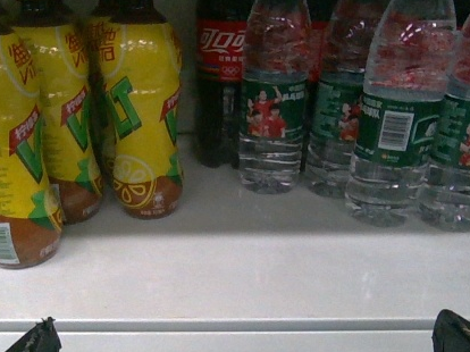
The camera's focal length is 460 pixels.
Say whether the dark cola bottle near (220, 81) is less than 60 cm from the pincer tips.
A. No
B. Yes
B. Yes
